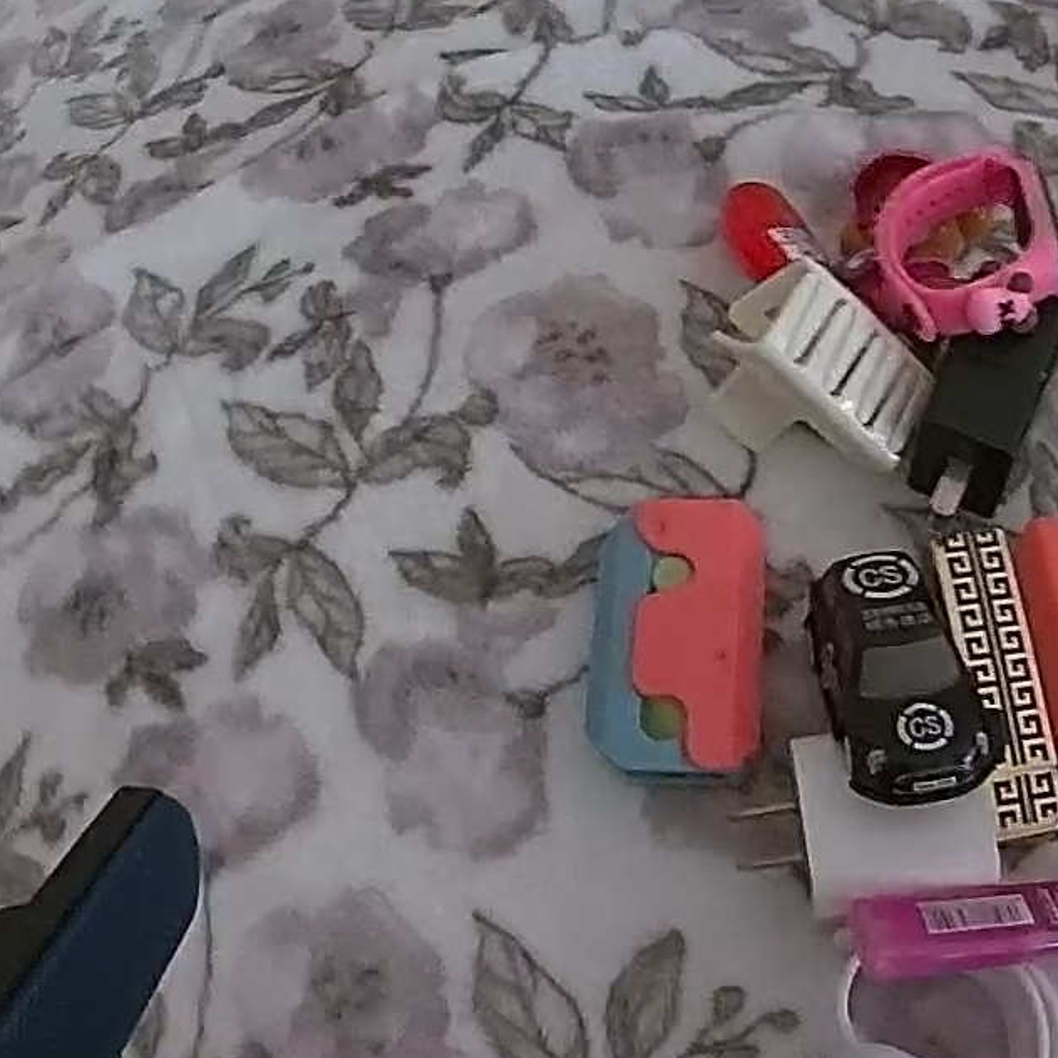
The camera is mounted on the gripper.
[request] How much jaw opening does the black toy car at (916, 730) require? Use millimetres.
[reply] approximately 30 millimetres
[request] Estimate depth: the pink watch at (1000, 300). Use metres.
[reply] approximately 0.233 metres
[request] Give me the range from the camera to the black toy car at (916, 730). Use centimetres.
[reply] approximately 19.8 centimetres
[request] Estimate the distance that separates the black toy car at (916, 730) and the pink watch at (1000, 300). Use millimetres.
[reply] approximately 105 millimetres
